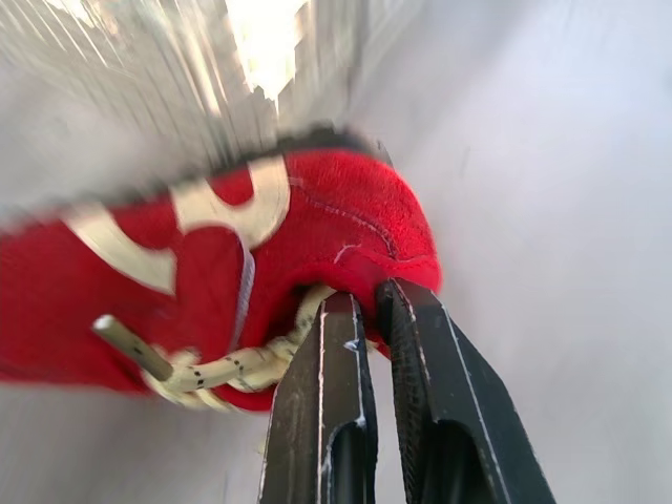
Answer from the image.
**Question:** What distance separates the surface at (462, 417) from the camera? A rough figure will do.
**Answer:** 2 in

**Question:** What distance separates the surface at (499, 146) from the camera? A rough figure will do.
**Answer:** 8 in

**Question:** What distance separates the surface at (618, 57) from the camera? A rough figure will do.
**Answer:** 8 in

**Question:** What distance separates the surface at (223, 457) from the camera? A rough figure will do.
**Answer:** 6 in

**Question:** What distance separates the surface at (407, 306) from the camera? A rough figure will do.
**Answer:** 3 in

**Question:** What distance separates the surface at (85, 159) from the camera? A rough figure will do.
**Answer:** 8 in

